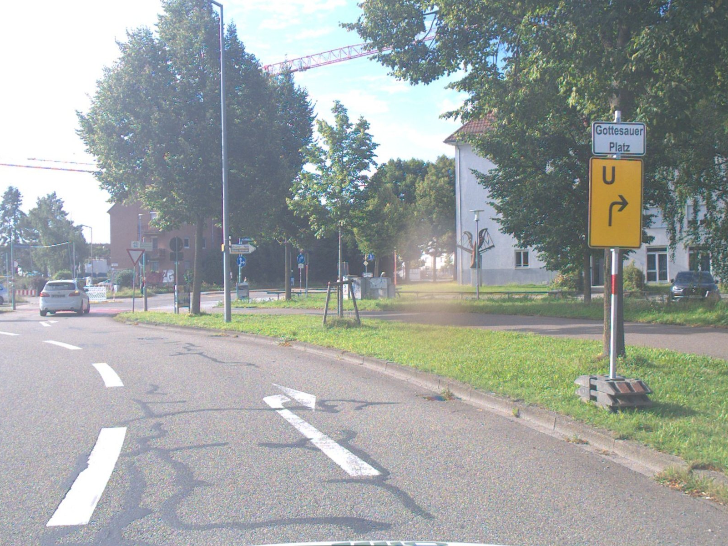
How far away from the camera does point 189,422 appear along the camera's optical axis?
7.70 metres

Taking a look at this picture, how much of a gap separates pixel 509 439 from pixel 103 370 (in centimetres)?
758

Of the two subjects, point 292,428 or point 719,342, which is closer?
point 292,428

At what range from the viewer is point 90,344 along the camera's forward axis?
1697cm

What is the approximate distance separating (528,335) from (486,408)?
760 cm

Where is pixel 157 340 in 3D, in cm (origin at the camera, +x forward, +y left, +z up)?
(1813, 513, -159)

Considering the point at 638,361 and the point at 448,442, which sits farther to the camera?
the point at 638,361

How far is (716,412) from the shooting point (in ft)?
24.0

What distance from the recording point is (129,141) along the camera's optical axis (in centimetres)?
2509

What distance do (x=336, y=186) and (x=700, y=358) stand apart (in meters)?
10.4

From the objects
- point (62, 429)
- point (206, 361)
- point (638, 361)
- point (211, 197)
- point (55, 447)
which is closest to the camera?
point (55, 447)

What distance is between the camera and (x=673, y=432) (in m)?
6.37

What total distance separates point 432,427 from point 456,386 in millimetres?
2489

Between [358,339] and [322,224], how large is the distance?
4460 mm

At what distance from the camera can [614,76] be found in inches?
361

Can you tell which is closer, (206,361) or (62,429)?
(62,429)

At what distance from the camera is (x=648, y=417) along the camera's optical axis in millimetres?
7160

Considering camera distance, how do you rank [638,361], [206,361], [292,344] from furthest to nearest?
[292,344] → [206,361] → [638,361]

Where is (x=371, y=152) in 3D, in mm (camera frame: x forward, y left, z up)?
(19310, -184, 3032)

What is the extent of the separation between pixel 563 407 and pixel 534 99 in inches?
257

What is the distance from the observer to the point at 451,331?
17.6m

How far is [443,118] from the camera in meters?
12.6

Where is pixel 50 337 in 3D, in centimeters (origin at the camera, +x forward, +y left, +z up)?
(1921, 825, -163)
